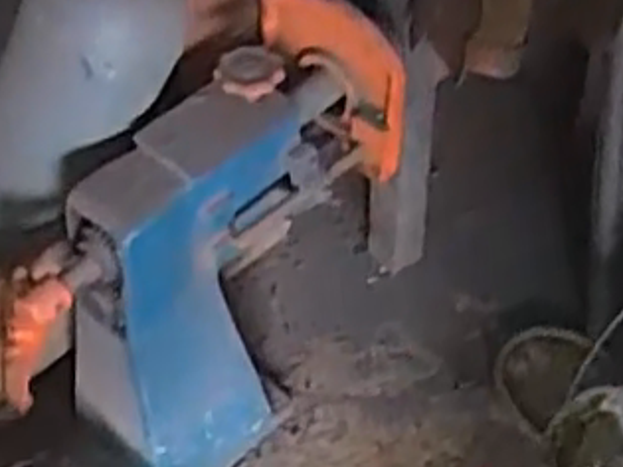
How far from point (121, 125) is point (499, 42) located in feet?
1.247

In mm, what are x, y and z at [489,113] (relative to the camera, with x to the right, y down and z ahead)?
(262, -176, 1775)

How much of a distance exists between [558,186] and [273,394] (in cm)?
65.7

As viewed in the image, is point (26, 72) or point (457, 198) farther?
point (457, 198)

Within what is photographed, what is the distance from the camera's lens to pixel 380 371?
1520 mm

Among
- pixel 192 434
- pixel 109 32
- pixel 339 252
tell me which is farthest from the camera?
pixel 339 252

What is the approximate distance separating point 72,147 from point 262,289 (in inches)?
21.47

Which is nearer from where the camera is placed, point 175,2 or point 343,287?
point 175,2

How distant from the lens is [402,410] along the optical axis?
1.485 meters

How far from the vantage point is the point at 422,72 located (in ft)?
4.392

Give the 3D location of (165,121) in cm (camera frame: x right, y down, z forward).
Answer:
(-14.6, -11.1, 120.1)

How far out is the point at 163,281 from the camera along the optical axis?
1193 mm

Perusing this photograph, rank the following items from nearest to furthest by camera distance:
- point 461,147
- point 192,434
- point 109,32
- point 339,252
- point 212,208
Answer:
point 109,32, point 212,208, point 192,434, point 339,252, point 461,147

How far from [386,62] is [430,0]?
7.8 centimetres

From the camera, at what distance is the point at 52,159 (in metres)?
1.201

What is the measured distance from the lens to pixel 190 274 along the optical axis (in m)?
1.230

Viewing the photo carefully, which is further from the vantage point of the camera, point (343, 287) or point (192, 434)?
point (343, 287)

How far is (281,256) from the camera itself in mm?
1632

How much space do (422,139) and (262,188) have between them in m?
0.280

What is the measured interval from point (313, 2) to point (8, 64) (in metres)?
0.339

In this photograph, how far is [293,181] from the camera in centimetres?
127.3

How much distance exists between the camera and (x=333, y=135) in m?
1.326

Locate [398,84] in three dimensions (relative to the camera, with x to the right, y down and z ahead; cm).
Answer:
(9.3, -16.0, 129.0)
